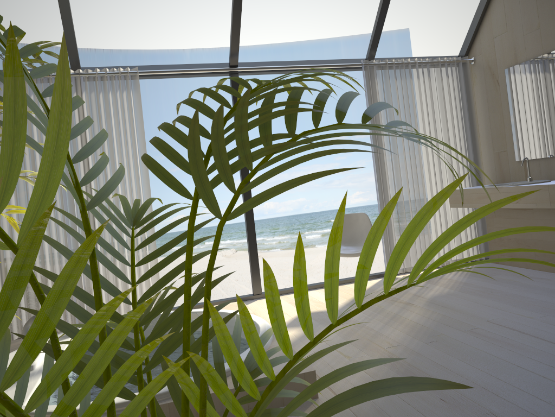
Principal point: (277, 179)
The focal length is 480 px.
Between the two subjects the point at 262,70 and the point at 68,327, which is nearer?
the point at 68,327

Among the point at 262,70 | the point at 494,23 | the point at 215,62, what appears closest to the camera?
the point at 262,70

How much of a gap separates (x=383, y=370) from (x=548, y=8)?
3.36 meters

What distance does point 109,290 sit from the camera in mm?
691

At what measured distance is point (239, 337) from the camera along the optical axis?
0.86 m

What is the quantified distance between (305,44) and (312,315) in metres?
12.6

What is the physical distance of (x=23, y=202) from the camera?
12.3ft

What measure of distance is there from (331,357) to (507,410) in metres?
1.00

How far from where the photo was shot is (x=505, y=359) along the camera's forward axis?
2362 millimetres

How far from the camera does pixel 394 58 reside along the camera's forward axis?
16.0 feet

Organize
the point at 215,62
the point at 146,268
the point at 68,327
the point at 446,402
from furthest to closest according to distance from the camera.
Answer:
the point at 215,62 → the point at 146,268 → the point at 446,402 → the point at 68,327

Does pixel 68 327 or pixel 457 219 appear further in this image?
pixel 457 219

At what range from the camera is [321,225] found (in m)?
14.9

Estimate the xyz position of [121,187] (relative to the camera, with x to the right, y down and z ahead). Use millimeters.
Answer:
(-1294, 61, 3986)

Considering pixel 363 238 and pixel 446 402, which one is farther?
pixel 363 238

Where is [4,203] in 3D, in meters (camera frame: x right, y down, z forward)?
(-0.26, 0.02, 0.45)

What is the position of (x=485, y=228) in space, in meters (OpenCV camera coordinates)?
(2.12, 0.49, 4.88)

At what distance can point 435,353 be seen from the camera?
2543 mm

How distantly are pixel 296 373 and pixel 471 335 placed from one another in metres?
2.61

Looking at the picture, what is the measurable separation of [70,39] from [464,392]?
143 inches

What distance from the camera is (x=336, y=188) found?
1492 cm

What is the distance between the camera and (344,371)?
1.55 feet

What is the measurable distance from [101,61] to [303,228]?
7.70 m
